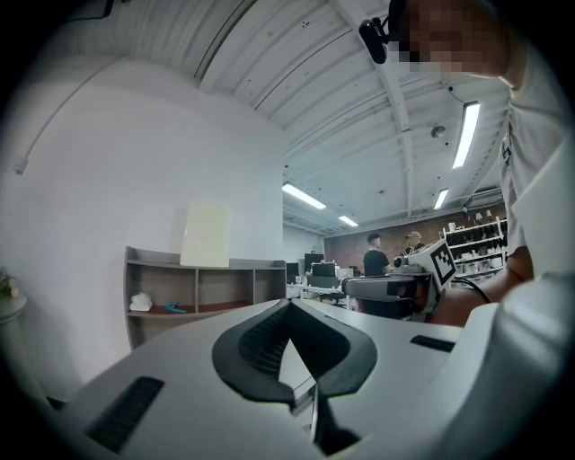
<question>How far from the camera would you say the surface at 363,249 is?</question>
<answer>The surface at 363,249 has a depth from the camera of 5.0 metres.</answer>
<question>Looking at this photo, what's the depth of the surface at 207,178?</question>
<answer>The picture puts the surface at 207,178 at a depth of 0.8 metres.</answer>
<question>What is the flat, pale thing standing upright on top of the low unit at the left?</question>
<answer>A cream-coloured board or panel</answer>
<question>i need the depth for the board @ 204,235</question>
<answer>The scene depth at the board @ 204,235 is 0.6 metres.</answer>
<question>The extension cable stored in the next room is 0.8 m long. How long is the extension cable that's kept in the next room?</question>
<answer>0.8 m</answer>
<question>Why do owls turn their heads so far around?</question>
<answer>Owls can barely move their eyes in their sockets, so they turn their heads to look around.</answer>
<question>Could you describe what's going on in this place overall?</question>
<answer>This is a wide fisheye view of a bright workshop or office with white walls and a ribbed white ceiling. A black gripper points over a grey table in front, with a low shelving unit against the wall to the left. Someone in a white shirt is close by on the right, and there are people, desks and stocked shelves further back.</answer>
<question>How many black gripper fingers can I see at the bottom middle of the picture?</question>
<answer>Two</answer>
